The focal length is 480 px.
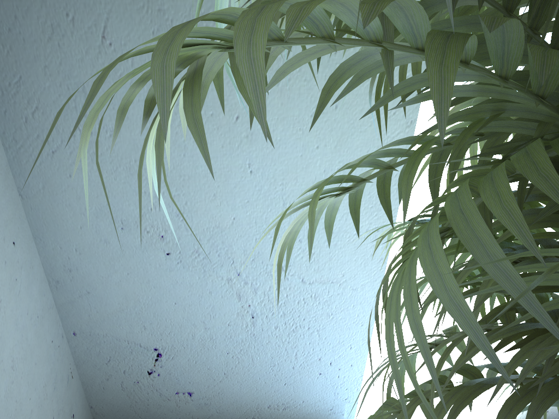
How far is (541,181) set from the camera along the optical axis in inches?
7.7

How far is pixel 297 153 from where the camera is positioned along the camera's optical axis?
1.35 meters

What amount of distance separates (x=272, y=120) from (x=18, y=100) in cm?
65

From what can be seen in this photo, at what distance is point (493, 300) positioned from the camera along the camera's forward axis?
20.7 inches

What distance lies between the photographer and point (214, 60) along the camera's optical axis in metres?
0.27

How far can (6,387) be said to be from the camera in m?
1.35

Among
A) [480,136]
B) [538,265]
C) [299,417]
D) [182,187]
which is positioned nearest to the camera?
[538,265]

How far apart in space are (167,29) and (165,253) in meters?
0.70

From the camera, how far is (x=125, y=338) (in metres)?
1.77

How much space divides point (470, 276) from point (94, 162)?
113 cm

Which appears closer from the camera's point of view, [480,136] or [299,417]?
[480,136]

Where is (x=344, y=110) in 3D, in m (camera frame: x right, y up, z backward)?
(0.17, 0.26, -1.28)

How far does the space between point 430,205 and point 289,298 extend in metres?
1.43

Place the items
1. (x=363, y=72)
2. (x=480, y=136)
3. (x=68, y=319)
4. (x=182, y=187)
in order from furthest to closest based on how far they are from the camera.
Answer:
(x=68, y=319), (x=182, y=187), (x=480, y=136), (x=363, y=72)

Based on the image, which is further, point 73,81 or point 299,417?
point 299,417

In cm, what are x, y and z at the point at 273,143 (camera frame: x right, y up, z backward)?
(-2, 18, -133)

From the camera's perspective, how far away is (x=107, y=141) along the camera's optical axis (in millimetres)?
1313

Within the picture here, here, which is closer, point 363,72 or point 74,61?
point 363,72

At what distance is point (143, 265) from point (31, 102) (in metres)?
0.60

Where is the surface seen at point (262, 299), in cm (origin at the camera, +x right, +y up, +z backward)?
(-6, -31, -167)

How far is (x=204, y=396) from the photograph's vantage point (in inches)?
78.1

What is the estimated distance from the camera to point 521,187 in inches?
12.7

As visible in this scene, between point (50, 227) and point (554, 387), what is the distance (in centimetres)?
144
